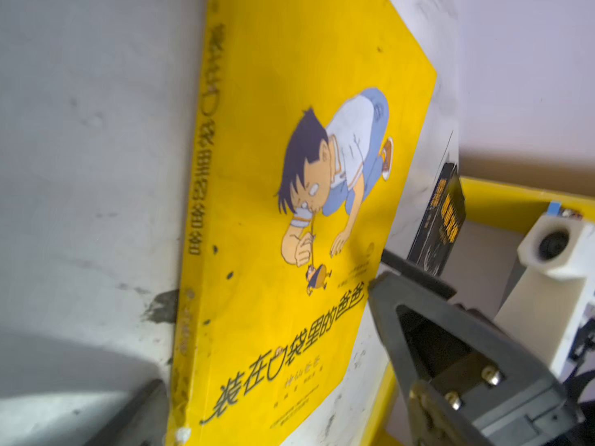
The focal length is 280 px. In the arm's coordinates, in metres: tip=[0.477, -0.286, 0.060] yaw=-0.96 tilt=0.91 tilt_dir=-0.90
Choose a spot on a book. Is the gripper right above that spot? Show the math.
Book: pixel (318, 76)
Spot straight below the gripper: (233, 358)
Error right in the picture ≈ 0.044 m
Error up in the picture ≈ 0.094 m
Picture right, in the arm's axes = (cos(yaw), sin(yaw)) = (cos(-0.96), sin(-0.96)) = (0.574, -0.819)
Picture up, in the arm's axes = (-sin(yaw), cos(yaw)) = (0.819, 0.574)
Move = error right × picture right + error up × picture up = 0.044 × (0.574, -0.819) + 0.094 × (0.819, 0.574) = (0.102, 0.018) m
New position = tip + move = (0.477, -0.286) + (0.102, 0.018) = (0.579, -0.268) m
Distance to move = √(0.102² + 0.018²) = 0.104 m
Lined up (within 0.02 m)? 0.104 ≥ 0.02, so no
